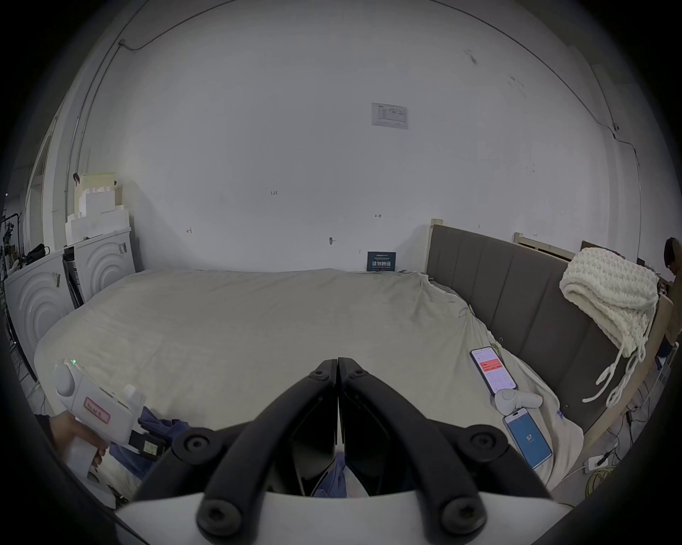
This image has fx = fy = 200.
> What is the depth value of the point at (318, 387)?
75 millimetres
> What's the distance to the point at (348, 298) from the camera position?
820 millimetres
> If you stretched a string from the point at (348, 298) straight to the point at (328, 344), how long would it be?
308 millimetres
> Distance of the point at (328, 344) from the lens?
534 millimetres
